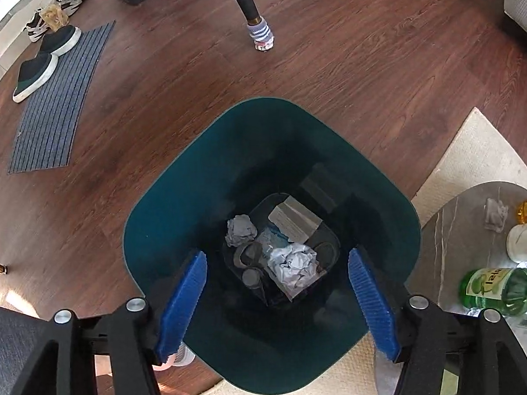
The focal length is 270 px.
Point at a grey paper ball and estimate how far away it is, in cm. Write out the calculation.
Location: (241, 229)
Endpoints: (225, 236), (253, 224)
Size in the image = sqrt((253 - 225)^2 + (236 - 224)^2) = 30 px
Physical size ≈ 5.1 cm
Distance = focal length * physical size / size in the image = 270 * 5.1 / 30 = 45.9 cm
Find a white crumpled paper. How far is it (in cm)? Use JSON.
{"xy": [295, 266], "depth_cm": 42.3}
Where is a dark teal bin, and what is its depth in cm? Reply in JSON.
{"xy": [172, 200], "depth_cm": 26.8}
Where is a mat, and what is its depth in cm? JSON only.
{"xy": [58, 112], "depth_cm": 62.0}
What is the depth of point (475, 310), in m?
0.285
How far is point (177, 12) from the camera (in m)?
0.697
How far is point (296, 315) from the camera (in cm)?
40.1
